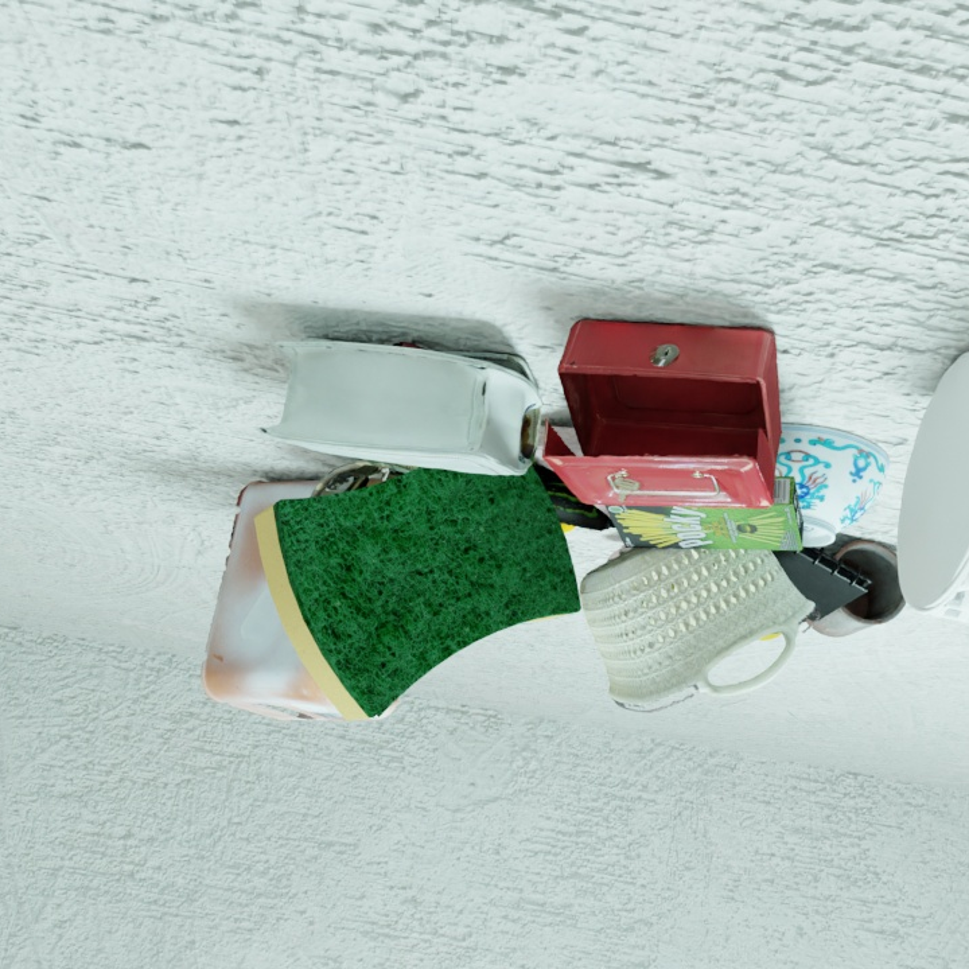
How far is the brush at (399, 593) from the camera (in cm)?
109.3
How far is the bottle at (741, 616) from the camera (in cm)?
152.2
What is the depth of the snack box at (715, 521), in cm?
98.7
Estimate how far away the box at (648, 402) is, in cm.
91.0
